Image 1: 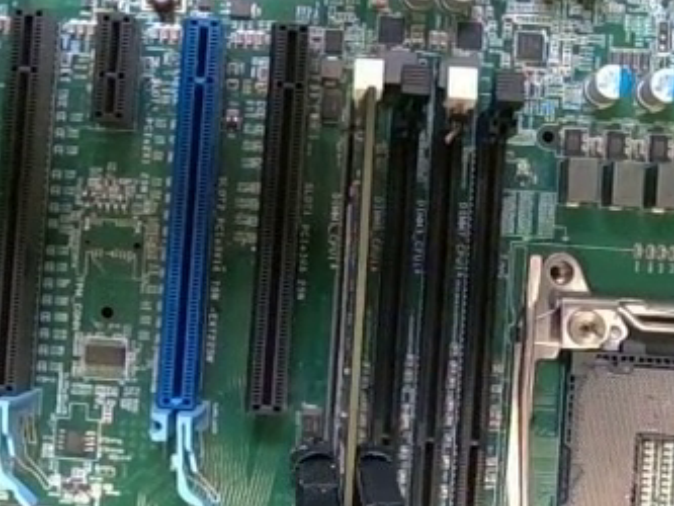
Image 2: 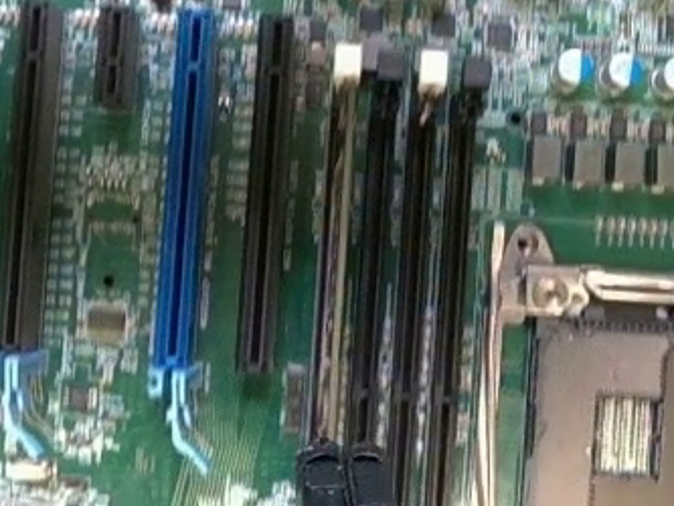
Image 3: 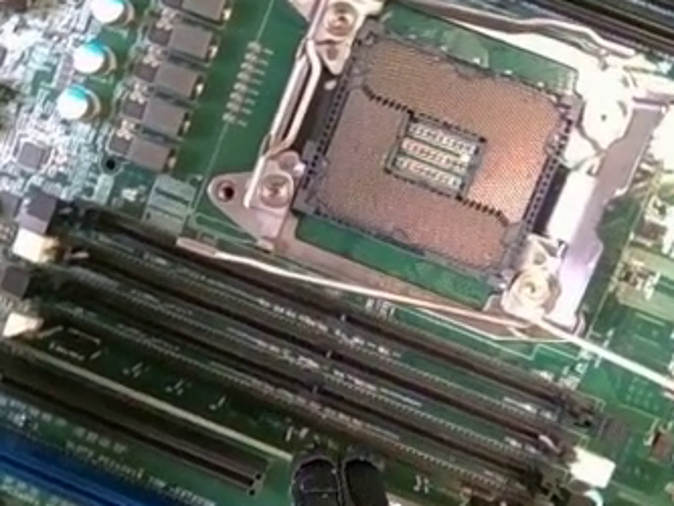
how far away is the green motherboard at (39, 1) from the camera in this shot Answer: 207 mm
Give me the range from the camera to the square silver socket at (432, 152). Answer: 206 mm
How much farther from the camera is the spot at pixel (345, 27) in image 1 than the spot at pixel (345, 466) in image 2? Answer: 45 mm
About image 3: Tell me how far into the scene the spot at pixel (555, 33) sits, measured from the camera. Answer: 204 mm
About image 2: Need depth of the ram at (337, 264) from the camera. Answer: 203 mm
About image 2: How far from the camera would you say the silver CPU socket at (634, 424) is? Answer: 206 mm
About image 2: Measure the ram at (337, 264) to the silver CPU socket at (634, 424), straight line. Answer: 85 mm
